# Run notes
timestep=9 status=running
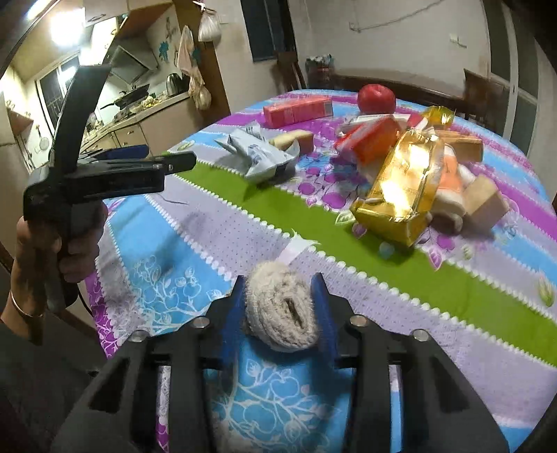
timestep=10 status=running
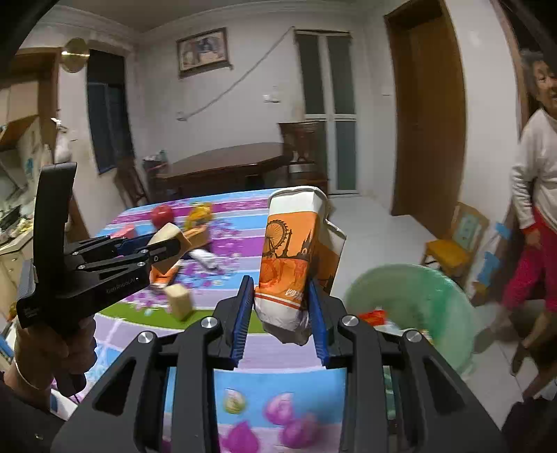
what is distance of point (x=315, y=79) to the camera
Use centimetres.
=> 182.9
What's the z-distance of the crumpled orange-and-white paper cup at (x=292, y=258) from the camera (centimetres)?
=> 11.2
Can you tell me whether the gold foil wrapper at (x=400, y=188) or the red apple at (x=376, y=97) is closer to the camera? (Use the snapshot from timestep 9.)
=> gold foil wrapper
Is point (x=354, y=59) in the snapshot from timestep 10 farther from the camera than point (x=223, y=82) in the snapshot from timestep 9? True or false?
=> true
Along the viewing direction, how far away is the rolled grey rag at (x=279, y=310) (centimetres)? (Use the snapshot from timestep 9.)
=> 10.4
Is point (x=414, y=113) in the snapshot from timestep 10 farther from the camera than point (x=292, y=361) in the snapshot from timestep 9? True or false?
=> true
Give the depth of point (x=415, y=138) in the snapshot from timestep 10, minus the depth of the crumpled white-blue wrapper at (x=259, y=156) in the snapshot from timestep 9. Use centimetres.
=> 131.8
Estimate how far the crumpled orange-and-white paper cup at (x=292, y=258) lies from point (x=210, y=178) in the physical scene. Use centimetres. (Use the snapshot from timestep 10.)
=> 119.2
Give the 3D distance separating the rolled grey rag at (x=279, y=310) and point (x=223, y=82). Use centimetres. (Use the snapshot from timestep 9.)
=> 153.4
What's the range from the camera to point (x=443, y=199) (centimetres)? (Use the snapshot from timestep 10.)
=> 132.5
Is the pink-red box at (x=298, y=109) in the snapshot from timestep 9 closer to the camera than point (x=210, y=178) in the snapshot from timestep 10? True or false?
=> true
